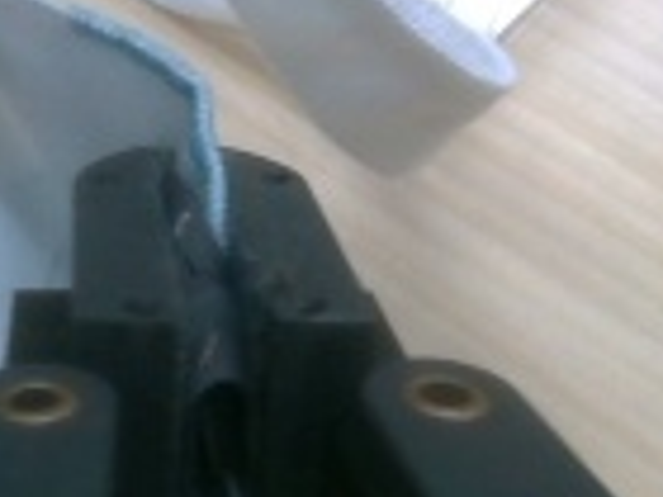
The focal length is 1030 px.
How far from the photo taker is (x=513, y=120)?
0.235m

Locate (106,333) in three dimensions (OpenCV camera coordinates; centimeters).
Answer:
(-1.7, 0.6, 7.7)

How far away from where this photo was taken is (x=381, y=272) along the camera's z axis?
207 mm

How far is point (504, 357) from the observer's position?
0.204 metres

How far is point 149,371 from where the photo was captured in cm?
7.7

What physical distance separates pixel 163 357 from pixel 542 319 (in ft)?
0.468

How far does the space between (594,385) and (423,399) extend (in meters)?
0.137

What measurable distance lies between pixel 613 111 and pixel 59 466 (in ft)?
0.655

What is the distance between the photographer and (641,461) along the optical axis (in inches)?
7.91

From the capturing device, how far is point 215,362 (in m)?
0.086

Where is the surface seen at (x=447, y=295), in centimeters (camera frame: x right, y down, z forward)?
(2.1, 0.9, 20.8)

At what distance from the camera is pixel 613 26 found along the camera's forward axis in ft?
0.841

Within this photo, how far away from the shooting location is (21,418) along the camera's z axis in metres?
0.067

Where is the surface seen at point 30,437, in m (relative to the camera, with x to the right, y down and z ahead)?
(-0.019, 0.012, 0.065)

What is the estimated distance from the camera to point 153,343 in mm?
77

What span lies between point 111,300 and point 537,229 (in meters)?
0.153
